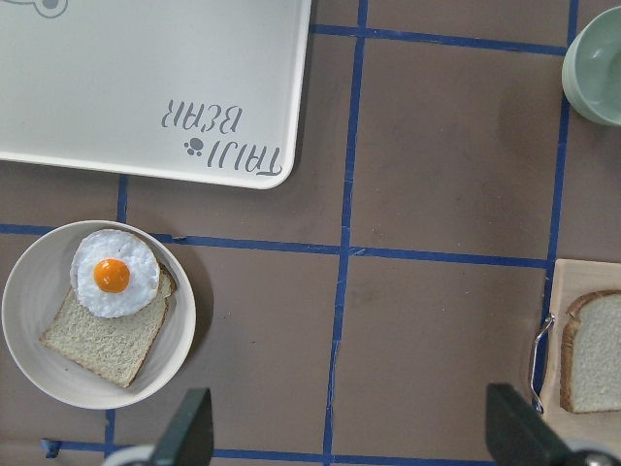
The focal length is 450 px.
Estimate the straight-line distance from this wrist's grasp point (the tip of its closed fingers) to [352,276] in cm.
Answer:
34.4

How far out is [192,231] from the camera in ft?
1.616

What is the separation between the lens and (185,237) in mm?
493

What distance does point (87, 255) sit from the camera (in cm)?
46.3

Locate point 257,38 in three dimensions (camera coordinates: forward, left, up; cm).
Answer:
(48.4, 5.9, 20.9)

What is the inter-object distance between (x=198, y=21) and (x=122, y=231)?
23.6 centimetres

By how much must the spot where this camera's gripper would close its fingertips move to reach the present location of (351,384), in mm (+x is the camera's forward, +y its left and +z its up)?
(348, -32, -113)

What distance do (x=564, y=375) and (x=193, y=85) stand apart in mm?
514

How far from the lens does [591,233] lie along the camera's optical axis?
1.679 feet

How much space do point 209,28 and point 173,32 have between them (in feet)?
0.126

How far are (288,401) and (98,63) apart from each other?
16.59 inches

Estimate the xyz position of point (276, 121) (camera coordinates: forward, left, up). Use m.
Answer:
(0.489, 0.040, 0.120)

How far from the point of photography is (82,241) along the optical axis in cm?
46.4

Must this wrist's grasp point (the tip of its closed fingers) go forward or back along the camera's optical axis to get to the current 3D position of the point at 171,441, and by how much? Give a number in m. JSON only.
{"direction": "back", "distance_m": 0.046}

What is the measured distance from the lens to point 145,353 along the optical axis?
475 millimetres

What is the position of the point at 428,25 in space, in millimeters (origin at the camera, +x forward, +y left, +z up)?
(492, -126, 226)

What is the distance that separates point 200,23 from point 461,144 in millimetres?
311

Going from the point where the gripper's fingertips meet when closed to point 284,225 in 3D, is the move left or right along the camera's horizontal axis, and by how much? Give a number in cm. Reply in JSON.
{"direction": "left", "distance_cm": 4.2}

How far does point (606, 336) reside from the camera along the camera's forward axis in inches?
19.36

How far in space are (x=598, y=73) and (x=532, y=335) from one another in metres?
0.298

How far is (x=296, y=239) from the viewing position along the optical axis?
19.60 inches

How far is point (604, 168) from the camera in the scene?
508 millimetres
